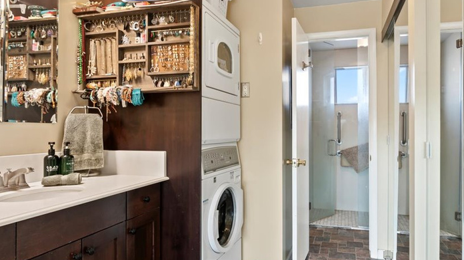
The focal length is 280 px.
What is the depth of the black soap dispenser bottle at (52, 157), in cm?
172.1
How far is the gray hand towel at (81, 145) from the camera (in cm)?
185.4
